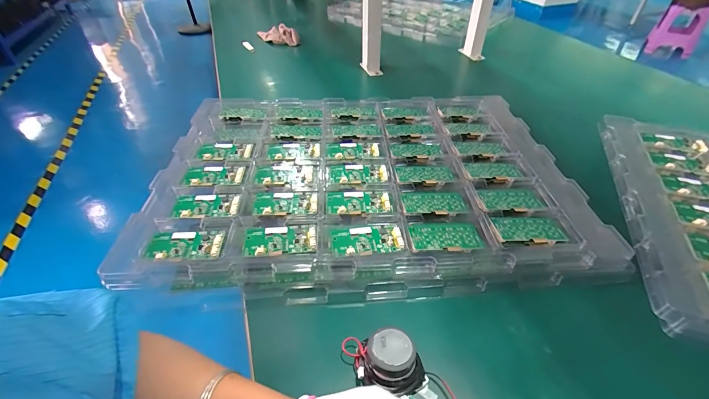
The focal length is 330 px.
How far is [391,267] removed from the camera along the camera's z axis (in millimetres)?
418

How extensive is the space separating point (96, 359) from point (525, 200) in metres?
0.536

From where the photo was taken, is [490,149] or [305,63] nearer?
[490,149]

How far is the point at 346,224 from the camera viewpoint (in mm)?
470

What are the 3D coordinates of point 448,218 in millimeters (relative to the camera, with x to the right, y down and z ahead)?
(137, 28, 476)

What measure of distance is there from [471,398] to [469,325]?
0.252 ft

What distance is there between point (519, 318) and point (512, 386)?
0.077 meters

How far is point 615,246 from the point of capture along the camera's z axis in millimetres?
436

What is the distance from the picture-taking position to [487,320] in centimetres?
40.0

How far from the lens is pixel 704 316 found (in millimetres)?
368

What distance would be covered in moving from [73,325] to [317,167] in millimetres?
375

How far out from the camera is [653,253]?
42.7 cm

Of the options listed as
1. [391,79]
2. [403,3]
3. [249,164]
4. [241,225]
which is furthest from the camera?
[403,3]

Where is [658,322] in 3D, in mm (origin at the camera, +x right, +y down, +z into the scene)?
(361, 146, 390)

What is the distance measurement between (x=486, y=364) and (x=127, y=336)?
37.4 centimetres

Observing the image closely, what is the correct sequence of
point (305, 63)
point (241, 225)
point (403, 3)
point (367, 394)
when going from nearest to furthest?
point (367, 394) → point (241, 225) → point (305, 63) → point (403, 3)

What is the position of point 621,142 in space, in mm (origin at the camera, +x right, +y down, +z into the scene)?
(490, -105, 603)

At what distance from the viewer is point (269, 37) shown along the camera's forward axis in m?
1.125

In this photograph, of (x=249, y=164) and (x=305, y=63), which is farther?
(x=305, y=63)

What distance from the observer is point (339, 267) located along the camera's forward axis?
0.417 metres

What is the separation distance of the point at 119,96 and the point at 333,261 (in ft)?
8.435

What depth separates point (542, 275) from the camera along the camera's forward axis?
1.421 ft
